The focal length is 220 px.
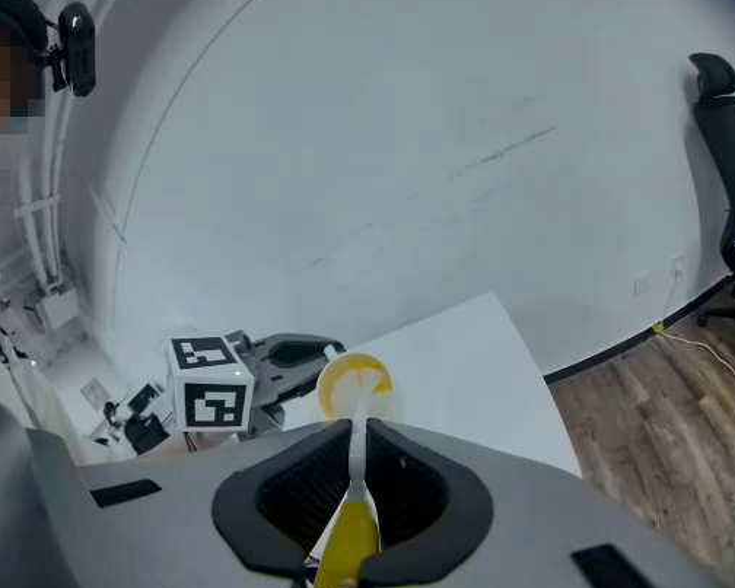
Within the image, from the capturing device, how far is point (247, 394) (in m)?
0.16

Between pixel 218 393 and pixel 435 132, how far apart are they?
0.80 meters

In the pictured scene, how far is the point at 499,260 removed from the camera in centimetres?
72.8

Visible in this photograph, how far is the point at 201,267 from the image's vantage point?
101.1 centimetres

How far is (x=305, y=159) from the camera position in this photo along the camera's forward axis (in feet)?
2.30

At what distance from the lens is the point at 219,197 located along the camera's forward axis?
81.6 centimetres

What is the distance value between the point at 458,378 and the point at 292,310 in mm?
816

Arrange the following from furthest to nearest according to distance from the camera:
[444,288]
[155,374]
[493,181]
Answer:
1. [155,374]
2. [444,288]
3. [493,181]

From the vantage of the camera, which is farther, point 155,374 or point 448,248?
point 155,374

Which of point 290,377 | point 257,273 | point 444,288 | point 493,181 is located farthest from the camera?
point 257,273

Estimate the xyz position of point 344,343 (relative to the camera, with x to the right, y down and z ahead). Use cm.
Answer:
(-10.8, 23.8, 103.9)

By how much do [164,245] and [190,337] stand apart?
134.2cm

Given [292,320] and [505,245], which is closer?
[505,245]

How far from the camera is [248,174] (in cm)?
75.2

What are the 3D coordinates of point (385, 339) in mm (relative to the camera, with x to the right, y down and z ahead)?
(59, 143, 691)

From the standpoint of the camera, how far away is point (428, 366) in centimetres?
48.1

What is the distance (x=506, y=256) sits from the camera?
71.5 centimetres

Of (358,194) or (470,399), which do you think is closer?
(470,399)

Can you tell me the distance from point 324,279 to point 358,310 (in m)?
0.19

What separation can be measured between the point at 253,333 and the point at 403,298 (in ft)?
2.83

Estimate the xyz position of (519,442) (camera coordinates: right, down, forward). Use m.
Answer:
(0.218, 0.203, 0.236)

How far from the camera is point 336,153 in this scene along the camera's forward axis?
0.68m

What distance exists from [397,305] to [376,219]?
1.133ft
